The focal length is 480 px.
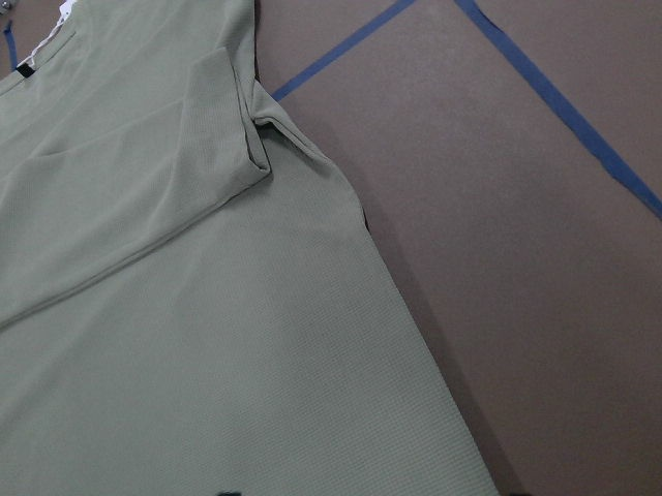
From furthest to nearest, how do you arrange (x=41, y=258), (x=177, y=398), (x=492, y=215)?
(x=41, y=258) → (x=177, y=398) → (x=492, y=215)

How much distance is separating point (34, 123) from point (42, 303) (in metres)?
0.21

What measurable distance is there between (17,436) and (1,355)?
0.07 meters

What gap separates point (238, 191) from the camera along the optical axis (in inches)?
13.77

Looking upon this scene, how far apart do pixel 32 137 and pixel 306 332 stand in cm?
37.8

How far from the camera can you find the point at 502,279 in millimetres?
262

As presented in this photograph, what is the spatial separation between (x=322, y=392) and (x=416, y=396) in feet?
0.18

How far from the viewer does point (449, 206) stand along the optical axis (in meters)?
0.29

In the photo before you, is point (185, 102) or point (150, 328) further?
point (185, 102)

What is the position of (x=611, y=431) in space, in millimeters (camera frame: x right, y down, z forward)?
(130, 86, 222)

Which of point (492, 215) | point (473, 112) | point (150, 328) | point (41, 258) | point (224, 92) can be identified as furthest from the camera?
point (41, 258)

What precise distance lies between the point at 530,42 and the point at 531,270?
146 mm

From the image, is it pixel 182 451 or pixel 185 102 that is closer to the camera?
pixel 182 451

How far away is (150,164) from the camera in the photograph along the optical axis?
1.298ft

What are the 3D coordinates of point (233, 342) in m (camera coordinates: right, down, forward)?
(-0.065, 0.063, 0.315)

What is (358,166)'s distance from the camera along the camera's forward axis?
32.1 cm

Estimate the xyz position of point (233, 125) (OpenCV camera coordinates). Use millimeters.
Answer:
(-74, -90, 355)

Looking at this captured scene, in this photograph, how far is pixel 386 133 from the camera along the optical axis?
0.32 metres

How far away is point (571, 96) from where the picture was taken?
276 millimetres

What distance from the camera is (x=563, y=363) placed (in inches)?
9.38

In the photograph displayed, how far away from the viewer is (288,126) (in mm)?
338

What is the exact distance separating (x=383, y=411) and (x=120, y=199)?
10.87 inches

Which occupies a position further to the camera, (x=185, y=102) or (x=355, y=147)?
(x=185, y=102)
